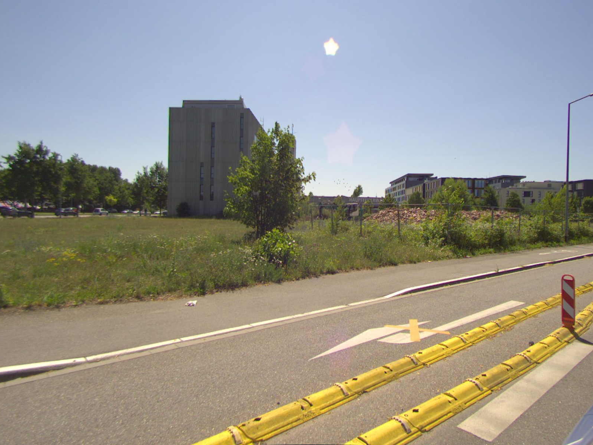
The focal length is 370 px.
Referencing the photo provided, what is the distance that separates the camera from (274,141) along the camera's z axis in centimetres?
1621

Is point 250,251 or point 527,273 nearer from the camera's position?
point 250,251

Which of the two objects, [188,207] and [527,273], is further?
[188,207]

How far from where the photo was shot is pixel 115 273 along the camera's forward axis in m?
7.60

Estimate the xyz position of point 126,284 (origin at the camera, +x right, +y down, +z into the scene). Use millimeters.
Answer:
(-3090, 1097, 6893)

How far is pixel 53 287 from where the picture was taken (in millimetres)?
6481

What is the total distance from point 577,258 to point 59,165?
6172 centimetres

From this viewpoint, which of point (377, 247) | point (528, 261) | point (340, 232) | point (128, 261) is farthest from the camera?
point (340, 232)

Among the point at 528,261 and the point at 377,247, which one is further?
the point at 528,261

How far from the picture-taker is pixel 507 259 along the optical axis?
12.8 metres

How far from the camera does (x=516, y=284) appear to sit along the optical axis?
8.26 m

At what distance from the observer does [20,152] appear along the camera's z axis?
5272cm

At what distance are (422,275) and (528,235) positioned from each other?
44.9 ft

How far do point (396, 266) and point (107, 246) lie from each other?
8.20 meters

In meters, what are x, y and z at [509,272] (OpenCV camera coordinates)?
(6.19, 1.38, 10.43)

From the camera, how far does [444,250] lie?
1323 centimetres

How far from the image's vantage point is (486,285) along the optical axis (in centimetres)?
818

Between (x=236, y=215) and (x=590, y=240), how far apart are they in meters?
23.4

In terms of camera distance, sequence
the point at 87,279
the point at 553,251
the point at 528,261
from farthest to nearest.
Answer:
the point at 553,251 > the point at 528,261 > the point at 87,279

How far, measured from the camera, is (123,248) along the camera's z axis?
34.5ft

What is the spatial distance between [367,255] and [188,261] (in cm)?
504

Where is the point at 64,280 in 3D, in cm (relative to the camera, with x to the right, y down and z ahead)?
(-421, 101, 691)

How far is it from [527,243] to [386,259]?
10.9 metres
